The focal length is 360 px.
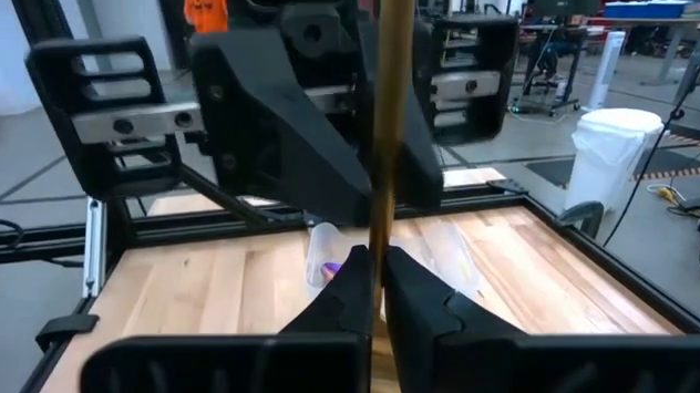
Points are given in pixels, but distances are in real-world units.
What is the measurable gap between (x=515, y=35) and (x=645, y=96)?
5717 mm

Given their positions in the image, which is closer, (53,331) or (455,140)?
(455,140)

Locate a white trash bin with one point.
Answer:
(617, 135)

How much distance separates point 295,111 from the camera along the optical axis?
0.373ft

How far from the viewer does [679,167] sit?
2.93 metres

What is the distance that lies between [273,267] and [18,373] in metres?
0.30

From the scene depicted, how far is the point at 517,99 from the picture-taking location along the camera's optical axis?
454.4 cm

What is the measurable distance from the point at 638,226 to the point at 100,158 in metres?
2.82

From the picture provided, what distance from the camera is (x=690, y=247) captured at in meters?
2.01

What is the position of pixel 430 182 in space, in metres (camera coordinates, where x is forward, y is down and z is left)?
(0.094, -0.004, -0.021)

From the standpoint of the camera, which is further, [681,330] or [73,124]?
[681,330]

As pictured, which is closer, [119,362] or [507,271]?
[119,362]

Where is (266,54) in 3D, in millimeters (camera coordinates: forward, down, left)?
(125, -49, 29)

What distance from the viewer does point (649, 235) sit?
2132 millimetres

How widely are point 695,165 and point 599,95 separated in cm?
169.5

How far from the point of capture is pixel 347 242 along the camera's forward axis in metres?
0.58

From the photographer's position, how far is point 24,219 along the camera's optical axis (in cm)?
219.8

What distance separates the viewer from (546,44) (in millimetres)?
4267
